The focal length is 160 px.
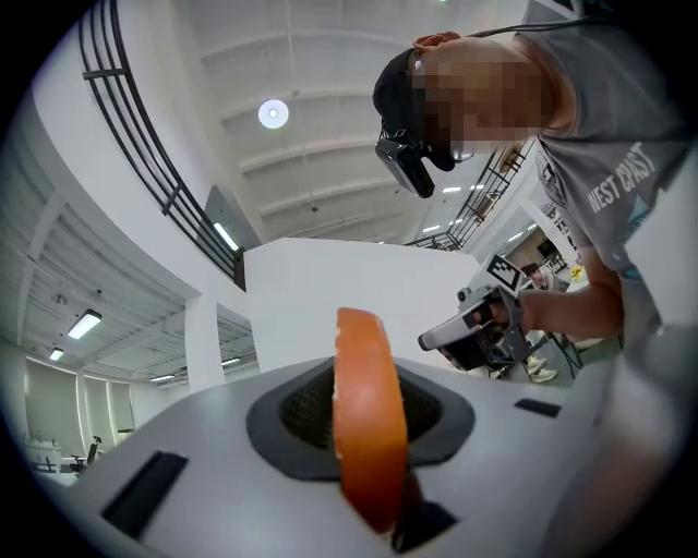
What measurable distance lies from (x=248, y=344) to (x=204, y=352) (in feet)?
8.511

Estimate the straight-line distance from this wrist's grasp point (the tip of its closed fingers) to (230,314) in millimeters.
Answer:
2321

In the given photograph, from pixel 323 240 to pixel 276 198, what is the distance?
3231 mm

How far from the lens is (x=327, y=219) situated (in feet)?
20.312

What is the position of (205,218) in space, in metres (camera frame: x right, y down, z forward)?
(-2.090, -0.878, 1.842)

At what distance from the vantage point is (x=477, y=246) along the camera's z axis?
4172mm

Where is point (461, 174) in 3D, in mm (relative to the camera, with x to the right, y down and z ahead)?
(4790, -4514, 5613)

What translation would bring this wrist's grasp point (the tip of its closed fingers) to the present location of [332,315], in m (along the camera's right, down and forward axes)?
(-0.266, 0.450, 2.130)

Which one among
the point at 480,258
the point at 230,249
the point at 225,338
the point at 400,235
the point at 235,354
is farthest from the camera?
the point at 400,235

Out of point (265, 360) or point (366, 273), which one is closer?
point (265, 360)

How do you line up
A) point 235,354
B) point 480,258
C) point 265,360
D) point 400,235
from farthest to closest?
1. point 400,235
2. point 480,258
3. point 235,354
4. point 265,360

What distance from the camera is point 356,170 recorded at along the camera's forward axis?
16.178 feet

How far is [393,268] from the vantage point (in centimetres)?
260.6

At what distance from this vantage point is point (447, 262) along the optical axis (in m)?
2.702

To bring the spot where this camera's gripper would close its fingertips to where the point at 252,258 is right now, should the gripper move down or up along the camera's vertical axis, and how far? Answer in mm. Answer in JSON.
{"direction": "up", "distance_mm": 415}

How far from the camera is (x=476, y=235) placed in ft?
13.303

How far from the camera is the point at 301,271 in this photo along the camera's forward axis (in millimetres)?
2542

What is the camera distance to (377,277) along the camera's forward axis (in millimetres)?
2526

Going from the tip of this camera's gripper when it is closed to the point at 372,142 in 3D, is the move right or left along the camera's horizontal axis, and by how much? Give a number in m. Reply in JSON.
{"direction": "right", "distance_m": 0.661}

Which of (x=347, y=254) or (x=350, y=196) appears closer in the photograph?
(x=347, y=254)

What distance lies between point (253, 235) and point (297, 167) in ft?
7.722

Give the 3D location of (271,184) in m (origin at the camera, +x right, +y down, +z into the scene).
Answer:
(-2.370, -2.821, 4.236)

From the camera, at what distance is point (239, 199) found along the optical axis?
3.118 m

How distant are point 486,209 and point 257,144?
261.36 inches

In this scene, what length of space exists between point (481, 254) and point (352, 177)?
493.8cm

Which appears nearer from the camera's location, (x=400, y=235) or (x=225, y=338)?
(x=225, y=338)

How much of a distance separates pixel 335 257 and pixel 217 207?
436.0 centimetres
